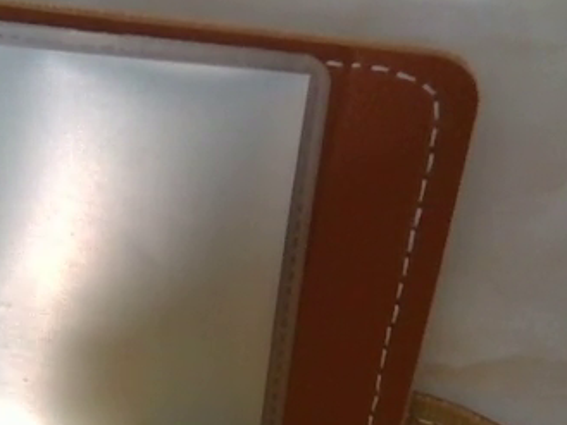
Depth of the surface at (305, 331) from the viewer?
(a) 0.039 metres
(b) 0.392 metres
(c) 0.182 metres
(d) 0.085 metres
(d) 0.085 metres
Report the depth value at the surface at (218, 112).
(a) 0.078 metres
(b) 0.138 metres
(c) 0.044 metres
(a) 0.078 metres
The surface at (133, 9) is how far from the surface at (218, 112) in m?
0.017 metres
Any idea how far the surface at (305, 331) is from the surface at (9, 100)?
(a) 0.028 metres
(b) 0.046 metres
(b) 0.046 metres
